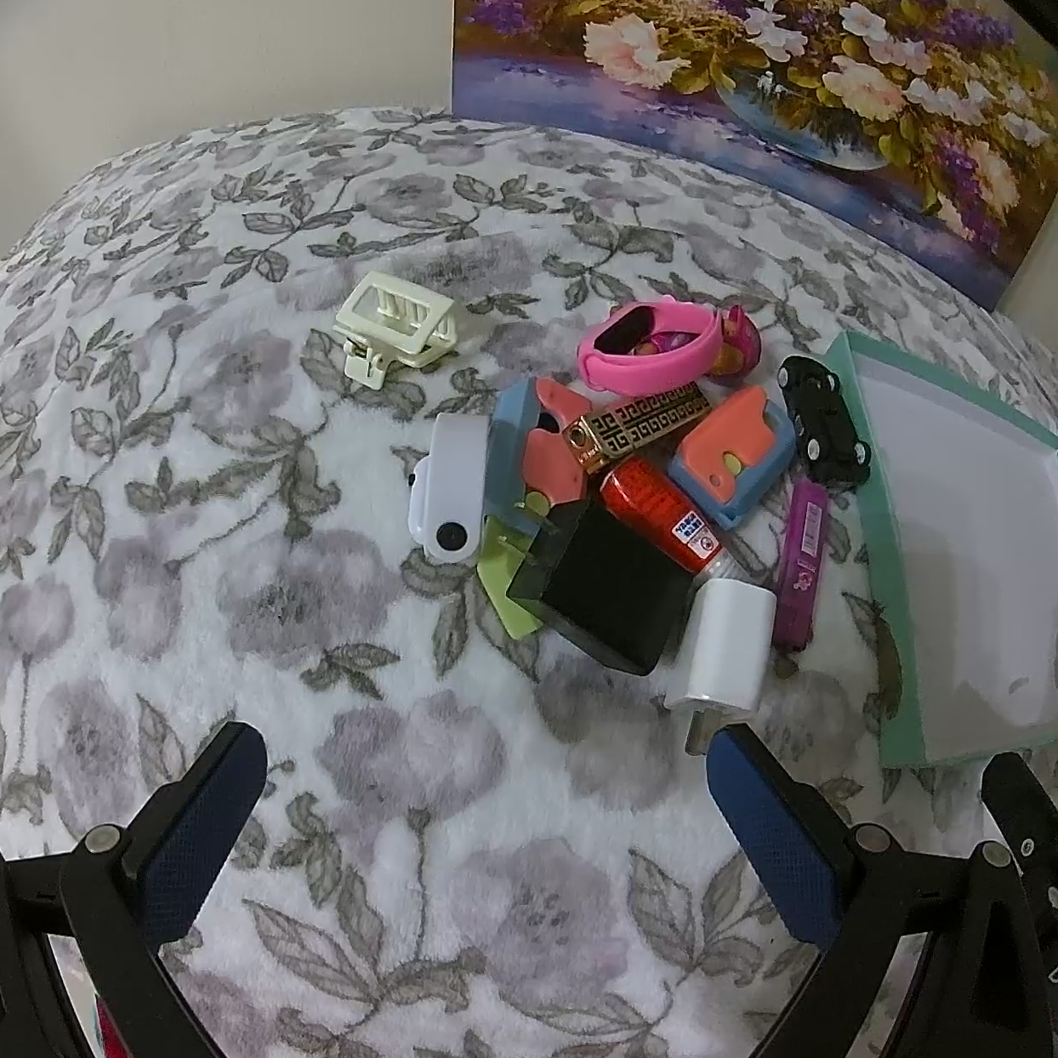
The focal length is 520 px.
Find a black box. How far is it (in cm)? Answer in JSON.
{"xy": [592, 578], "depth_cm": 16.1}
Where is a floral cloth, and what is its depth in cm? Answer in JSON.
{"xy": [483, 881], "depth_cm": 16.6}
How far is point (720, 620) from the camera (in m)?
0.159
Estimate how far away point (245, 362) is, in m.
0.236
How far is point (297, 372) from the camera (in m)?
0.234
